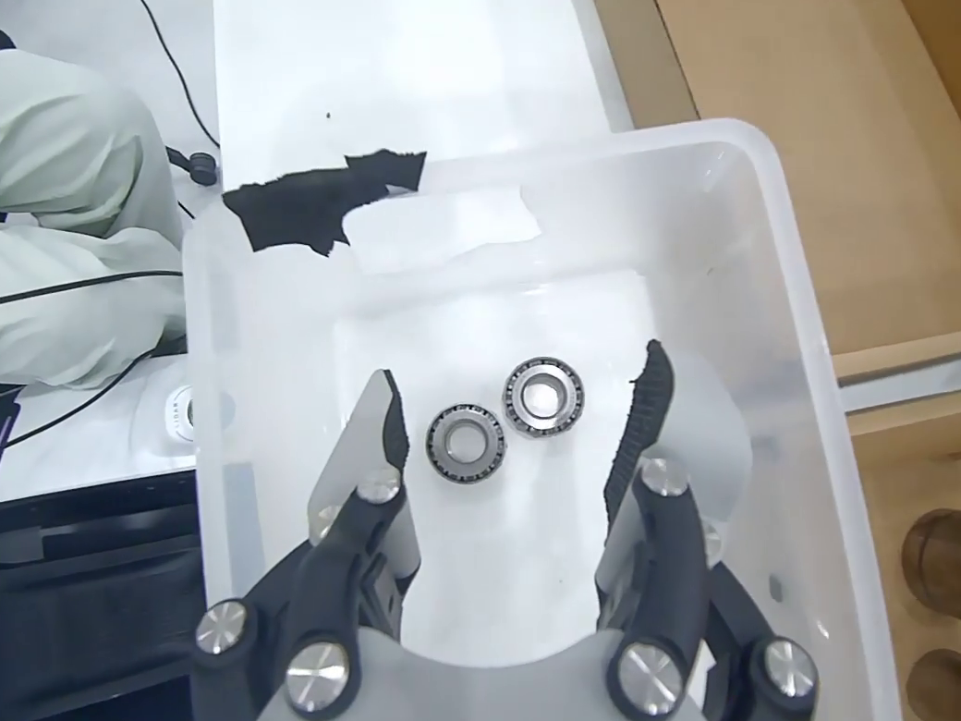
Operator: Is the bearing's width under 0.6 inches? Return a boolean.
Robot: false
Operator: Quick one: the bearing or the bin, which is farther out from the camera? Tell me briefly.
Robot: The bearing sits farther back.
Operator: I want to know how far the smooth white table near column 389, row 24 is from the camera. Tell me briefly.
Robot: About 10.3 inches.
